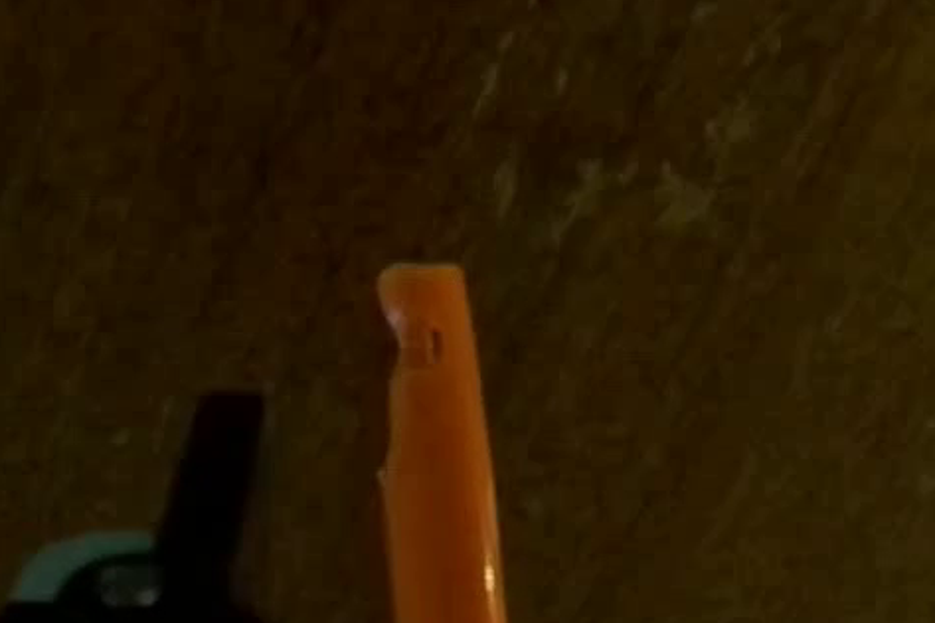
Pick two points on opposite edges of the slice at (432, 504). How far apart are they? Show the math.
Actual size ≈ 1.8 cm
Opposite edges: (381, 510), (497, 497)
Size in pixels = √((497 - 381)² + (510 - 497)²) = 117 px
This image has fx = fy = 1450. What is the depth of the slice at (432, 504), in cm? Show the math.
Distance from the camera = focal length · actual size / size in pixels = 1450 · 1.8 / 117 = 22.3 cm
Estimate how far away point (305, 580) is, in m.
0.267
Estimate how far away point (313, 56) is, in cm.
24.2
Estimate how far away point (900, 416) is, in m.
0.266
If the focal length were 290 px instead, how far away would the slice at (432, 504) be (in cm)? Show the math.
Distance from the camera = focal length · actual size / size in pixels = 290 · 1.8 / 117 = 4.5 cm
